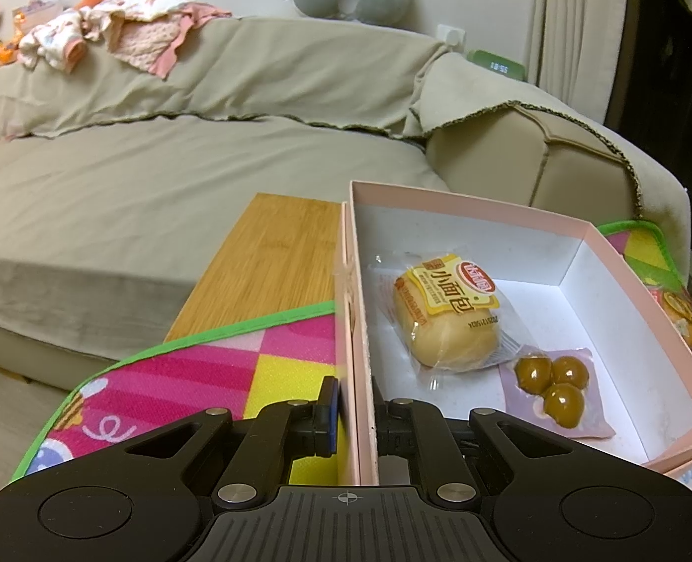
Give a pixel on the pink box, and its distance along the optical axis in centimetres. -> (634, 290), 18.5 cm
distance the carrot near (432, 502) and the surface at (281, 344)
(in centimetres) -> no carrot visible
Point to the beige sofa, then give the depth in centimetres. -> (146, 166), 55.8 cm
